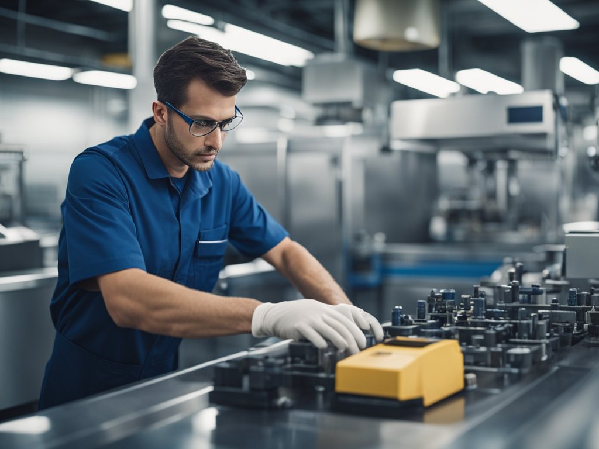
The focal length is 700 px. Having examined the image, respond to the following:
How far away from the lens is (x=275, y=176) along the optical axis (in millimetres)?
5857

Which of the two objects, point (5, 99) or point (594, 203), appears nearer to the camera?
point (5, 99)

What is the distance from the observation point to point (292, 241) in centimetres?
231

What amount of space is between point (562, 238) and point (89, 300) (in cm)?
462

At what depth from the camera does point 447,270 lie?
5.25 m

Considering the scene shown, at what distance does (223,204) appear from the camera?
7.00 feet

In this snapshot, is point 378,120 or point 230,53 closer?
point 230,53

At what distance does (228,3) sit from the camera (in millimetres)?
7556

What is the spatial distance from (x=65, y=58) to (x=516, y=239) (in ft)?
17.0

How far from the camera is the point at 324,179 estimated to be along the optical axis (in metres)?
5.74

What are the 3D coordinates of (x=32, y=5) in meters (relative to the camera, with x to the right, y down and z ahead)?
(-2.93, -2.41, 7.81)

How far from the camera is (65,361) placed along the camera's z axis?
1.85 m

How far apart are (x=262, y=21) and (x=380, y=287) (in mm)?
4052

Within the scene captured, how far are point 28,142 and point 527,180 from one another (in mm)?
7751

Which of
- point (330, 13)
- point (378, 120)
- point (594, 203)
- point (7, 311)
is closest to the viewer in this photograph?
point (7, 311)

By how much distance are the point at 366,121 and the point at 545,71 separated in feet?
6.24

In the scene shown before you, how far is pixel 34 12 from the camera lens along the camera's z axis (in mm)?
8027

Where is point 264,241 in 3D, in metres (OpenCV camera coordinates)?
(-0.11, 0.05, 2.25)

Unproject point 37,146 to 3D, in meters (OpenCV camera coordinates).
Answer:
(-2.77, -0.82, 7.50)

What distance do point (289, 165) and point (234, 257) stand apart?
53.3 inches

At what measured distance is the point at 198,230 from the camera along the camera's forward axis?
200 cm

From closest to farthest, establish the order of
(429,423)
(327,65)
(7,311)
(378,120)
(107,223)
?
(429,423) < (107,223) < (7,311) < (327,65) < (378,120)

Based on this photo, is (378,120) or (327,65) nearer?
(327,65)
